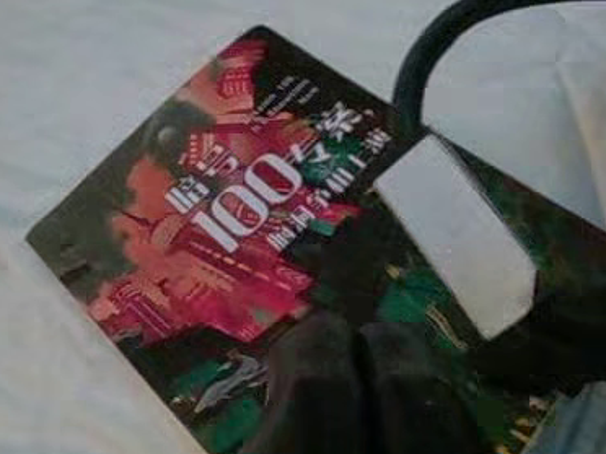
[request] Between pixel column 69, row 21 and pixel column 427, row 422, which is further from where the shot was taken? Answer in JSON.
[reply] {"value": "pixel column 69, row 21"}
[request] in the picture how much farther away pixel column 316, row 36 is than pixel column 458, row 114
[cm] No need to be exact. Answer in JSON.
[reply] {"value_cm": 4}
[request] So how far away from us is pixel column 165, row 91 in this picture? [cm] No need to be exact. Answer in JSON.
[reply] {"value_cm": 33}
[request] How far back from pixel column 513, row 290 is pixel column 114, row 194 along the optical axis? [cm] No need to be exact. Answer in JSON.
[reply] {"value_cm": 17}
